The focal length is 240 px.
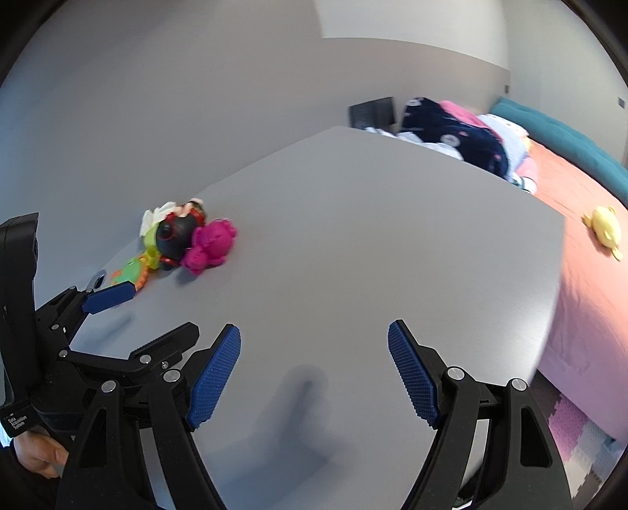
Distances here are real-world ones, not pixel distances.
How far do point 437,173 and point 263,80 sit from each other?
0.331m

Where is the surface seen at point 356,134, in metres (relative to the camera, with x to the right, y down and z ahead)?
(0.085, -0.263, 0.431)

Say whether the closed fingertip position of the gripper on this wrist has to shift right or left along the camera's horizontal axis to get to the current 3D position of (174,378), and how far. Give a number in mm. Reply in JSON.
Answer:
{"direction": "left", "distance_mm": 49}

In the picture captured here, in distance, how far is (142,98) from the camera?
8.67 inches

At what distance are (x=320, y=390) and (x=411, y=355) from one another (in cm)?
8.9

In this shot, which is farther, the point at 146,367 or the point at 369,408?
the point at 369,408

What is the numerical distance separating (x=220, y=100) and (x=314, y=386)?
0.416 metres

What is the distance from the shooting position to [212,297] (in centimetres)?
22.0

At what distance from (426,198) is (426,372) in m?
0.244

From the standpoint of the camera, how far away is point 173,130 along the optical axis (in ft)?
0.943

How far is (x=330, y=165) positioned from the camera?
13.87 inches

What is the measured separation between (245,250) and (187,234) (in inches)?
2.67

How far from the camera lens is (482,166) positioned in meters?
0.395

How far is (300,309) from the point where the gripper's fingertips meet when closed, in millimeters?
67

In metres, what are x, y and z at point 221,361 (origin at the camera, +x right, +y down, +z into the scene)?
(-0.038, 0.041, 0.089)

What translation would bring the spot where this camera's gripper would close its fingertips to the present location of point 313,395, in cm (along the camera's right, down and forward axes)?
(-0.1, 5.3, 1.9)

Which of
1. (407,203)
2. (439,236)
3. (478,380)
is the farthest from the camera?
(407,203)

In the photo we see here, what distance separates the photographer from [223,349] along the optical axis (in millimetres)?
94

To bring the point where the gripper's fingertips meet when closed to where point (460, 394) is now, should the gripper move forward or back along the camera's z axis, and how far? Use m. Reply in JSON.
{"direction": "back", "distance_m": 0.070}

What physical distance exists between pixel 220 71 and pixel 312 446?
478 millimetres

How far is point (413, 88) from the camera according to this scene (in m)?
0.549

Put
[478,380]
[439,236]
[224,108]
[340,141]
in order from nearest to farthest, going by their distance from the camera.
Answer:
[478,380]
[439,236]
[224,108]
[340,141]

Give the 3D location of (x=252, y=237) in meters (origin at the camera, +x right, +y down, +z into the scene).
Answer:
(-0.070, -0.030, 0.267)

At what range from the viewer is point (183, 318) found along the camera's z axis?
20.8 centimetres

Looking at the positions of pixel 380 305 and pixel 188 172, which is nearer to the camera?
pixel 380 305

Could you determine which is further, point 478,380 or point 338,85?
point 338,85

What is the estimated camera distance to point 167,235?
0.215m
